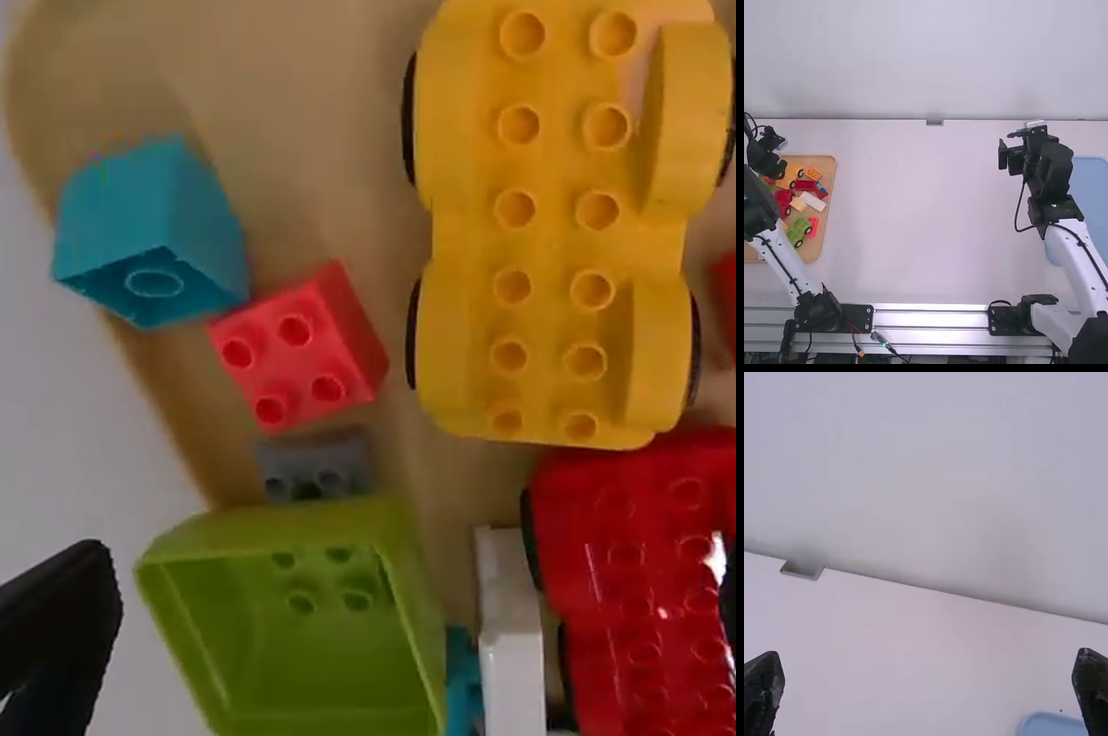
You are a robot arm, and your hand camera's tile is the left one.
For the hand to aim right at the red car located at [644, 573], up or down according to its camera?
Down, as the camera sees it.

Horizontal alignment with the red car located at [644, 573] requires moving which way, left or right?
Confirmed: right.

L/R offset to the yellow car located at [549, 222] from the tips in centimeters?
Around 2.6 cm to the right.

